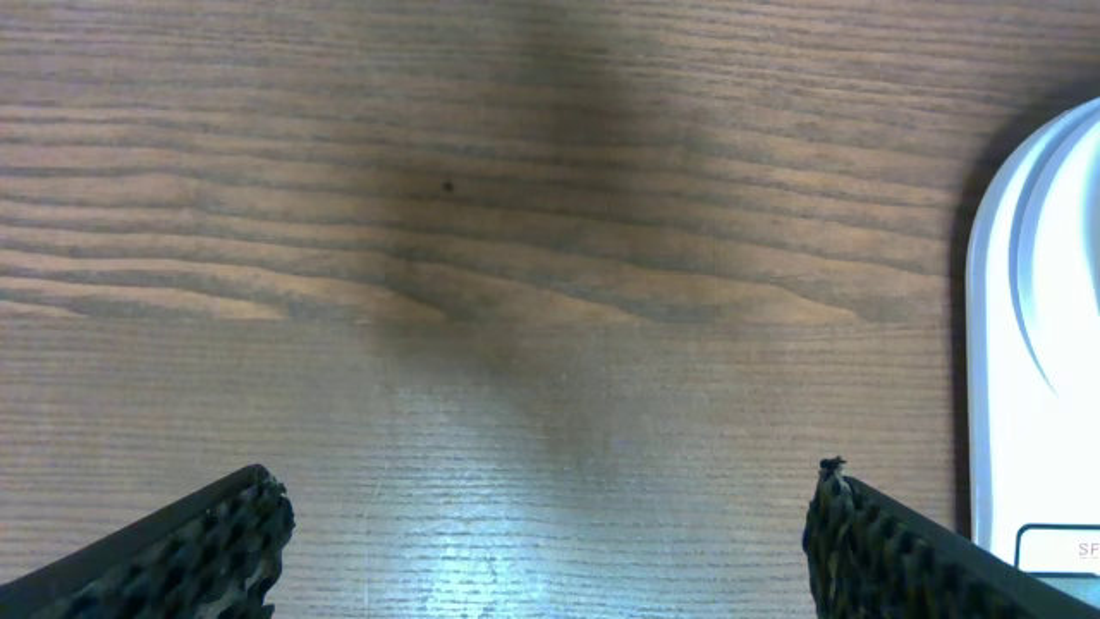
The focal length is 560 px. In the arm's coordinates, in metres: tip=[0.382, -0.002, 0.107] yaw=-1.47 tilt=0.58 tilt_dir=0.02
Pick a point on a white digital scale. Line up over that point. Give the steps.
White digital scale: pixel (1033, 265)
Spot straight below the gripper: (533, 436)
Gap right in the image ≈ 0.173 m
Gap up in the image ≈ 0.062 m
Image right, in the arm's axes = (cos(yaw), sin(yaw)) = (cos(-1.47), sin(-1.47)) = (0.101, -0.995)
Image up, in the arm's axes = (-sin(yaw), cos(yaw)) = (0.995, 0.101)
Move = gap right * image right + gap up * image up = 0.173 * (0.101, -0.995) + 0.062 * (0.995, 0.101) = (0.079, -0.166) m
New position = tip + move = (0.382, -0.002) + (0.079, -0.166) = (0.461, -0.168) m
Distance to move = sqrt(0.079^2 + (-0.166)^2) = 0.184 m
Already lined up (within 0.02 m)? 0.184 >= 0.02, so no
